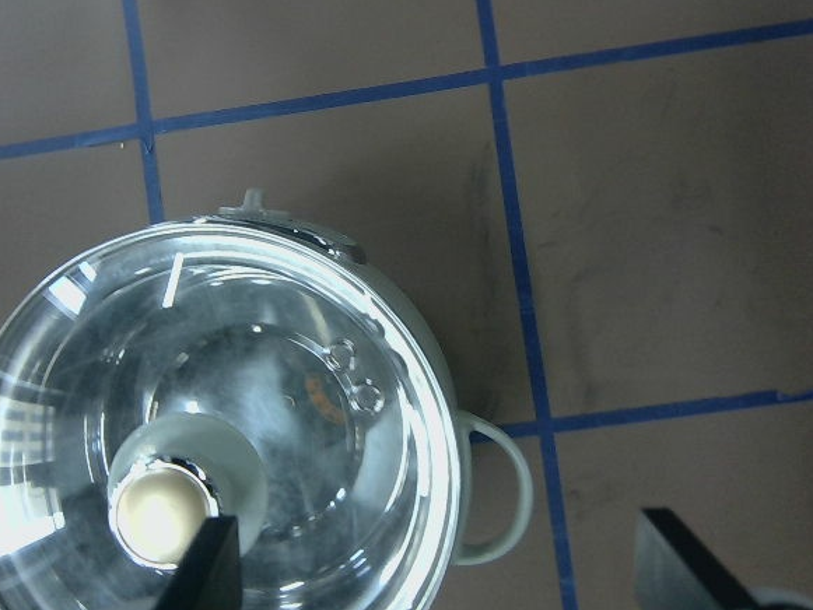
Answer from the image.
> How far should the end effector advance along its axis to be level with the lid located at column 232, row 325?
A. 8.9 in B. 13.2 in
A
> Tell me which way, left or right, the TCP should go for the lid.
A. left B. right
A
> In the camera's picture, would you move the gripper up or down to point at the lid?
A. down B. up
B
